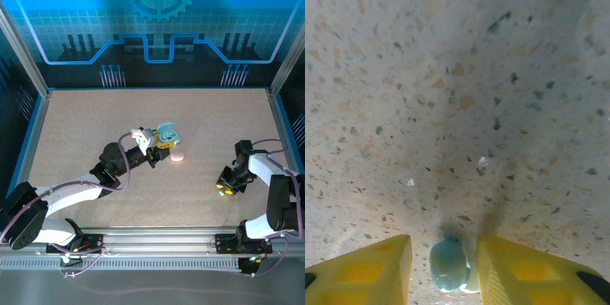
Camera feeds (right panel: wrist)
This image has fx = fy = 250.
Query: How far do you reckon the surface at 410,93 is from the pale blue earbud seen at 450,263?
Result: 6.3 centimeters
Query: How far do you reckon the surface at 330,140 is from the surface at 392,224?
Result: 4.2 centimeters
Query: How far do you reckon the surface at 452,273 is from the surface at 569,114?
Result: 6.7 centimeters
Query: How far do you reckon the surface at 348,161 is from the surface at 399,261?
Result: 4.0 centimeters
